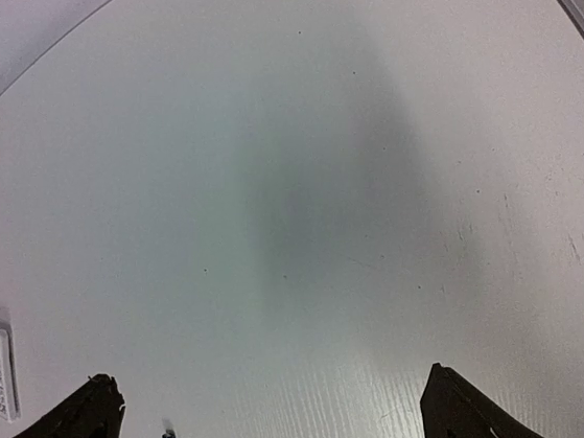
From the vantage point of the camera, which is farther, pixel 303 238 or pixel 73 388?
pixel 73 388

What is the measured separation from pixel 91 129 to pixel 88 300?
0.186 metres

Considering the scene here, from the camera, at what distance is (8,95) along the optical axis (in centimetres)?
44.3

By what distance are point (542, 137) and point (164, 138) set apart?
31.2 cm

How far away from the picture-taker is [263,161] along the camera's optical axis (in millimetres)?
273

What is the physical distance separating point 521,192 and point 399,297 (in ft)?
0.366

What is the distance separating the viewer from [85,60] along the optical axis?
37.7cm

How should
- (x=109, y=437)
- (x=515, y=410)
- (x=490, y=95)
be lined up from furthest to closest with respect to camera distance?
1. (x=490, y=95)
2. (x=515, y=410)
3. (x=109, y=437)

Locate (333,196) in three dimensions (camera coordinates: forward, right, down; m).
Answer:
(0.253, 0.030, -0.016)

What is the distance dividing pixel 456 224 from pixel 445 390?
6.35 inches

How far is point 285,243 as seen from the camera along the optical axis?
25.9cm

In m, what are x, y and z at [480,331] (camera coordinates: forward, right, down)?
(0.208, 0.125, 0.074)

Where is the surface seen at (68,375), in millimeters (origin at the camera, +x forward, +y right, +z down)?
(311, -239, 171)

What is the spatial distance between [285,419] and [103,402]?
19.1 cm

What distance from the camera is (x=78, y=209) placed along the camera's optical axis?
1.095 ft

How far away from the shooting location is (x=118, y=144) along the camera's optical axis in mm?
327

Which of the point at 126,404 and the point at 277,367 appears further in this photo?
the point at 126,404

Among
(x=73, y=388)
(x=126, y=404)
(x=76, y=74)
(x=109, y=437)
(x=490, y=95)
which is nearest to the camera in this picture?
(x=109, y=437)

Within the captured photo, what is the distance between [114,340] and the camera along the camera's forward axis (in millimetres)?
295

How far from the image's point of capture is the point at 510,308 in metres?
0.204

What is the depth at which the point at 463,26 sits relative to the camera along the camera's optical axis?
9.38 inches

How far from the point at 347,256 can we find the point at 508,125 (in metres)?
0.150

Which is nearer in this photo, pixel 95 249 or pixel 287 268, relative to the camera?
pixel 287 268
